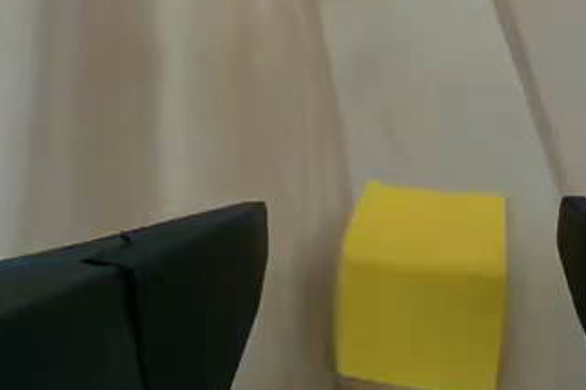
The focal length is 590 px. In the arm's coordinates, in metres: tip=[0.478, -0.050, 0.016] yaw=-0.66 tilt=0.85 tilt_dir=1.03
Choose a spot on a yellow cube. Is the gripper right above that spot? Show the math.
Yellow cube: pixel (423, 285)
Going straight down, the gripper lands at: (412, 228)
Gap right in the image ≈ 0.002 m
Gap up in the image ≈ -0.011 m
Image right, in the arm's axes = (cos(yaw), sin(yaw)) = (cos(-0.66), sin(-0.66)) = (0.790, -0.613)
Image up, in the arm's axes = (-sin(yaw), cos(yaw)) = (0.613, 0.790)
Move = gap right × image right + gap up × image up = 0.002 × (0.790, -0.613) + (-0.011) × (0.613, 0.790) = (-0.005, -0.010) m
Target = tip + move = (0.478, -0.050) + (-0.005, -0.010) = (0.473, -0.060) m
Distance to move = √((-0.005)² + (-0.010)²) = 0.011 m
Lined up (within 0.02 m)? 0.011 < 0.02, so yes
